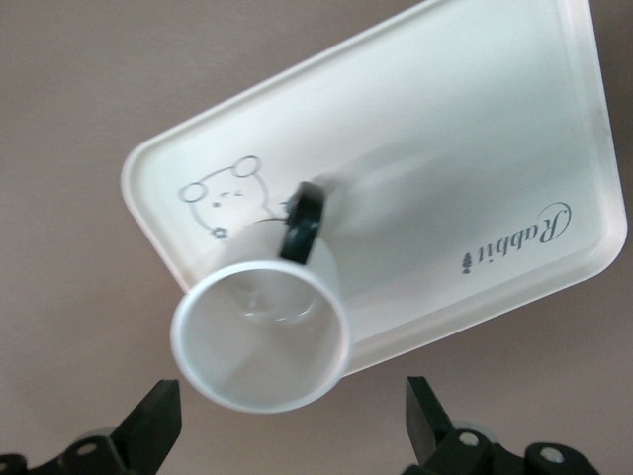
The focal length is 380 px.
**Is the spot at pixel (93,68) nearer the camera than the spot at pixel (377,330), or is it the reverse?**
The nearer one is the spot at pixel (93,68).

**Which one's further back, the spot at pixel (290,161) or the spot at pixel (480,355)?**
I think the spot at pixel (480,355).

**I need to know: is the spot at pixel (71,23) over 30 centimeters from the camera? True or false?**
false

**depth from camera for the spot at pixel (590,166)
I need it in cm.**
It's about 26.3 centimeters away.

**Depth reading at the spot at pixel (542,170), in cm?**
Roughly 26.3 centimeters.

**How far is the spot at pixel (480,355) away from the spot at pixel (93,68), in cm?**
About 34.7 centimeters.

